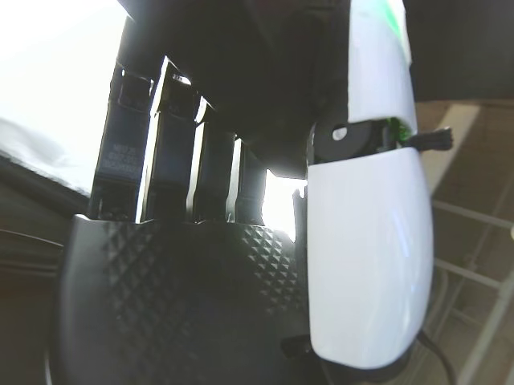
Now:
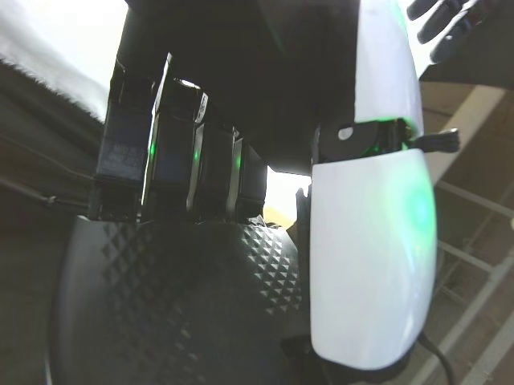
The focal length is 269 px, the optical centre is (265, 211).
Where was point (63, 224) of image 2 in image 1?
[2, 285]
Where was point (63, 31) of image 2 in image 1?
out of view
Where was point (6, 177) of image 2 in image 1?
out of view
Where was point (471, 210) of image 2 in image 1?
[467, 226]
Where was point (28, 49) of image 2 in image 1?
out of view
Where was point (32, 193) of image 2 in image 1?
out of view
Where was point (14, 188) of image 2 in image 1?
out of view
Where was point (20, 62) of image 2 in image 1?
out of view
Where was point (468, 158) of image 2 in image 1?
[455, 174]
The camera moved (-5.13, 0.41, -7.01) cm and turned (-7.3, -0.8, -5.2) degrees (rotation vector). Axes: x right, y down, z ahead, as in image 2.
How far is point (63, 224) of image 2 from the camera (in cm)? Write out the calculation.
Match in image 1: (2, 285)
Lens distortion: too large to triangulate
Depth ≈ 54.4 cm
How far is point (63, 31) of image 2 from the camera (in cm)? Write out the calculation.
Match in image 1: out of view, so can't triangulate
Depth ≈ 31.2 cm
